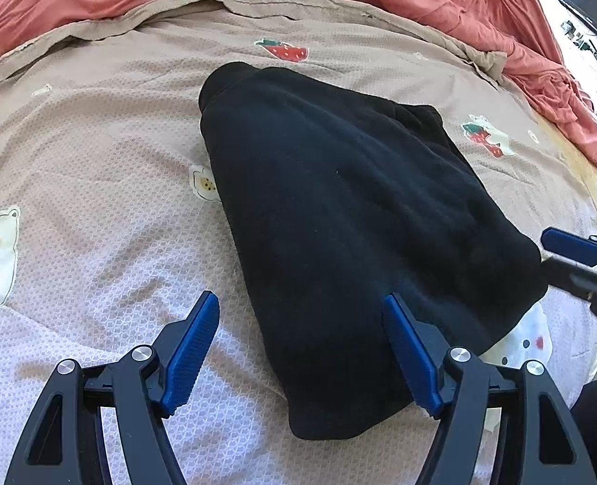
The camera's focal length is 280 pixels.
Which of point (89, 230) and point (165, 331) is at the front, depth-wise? point (165, 331)
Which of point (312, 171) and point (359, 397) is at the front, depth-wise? point (359, 397)
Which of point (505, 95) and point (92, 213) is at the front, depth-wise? point (92, 213)
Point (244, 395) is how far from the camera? about 13.8 cm
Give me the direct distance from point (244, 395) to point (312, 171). about 12.6 cm
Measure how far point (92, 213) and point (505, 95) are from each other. about 74.9 cm
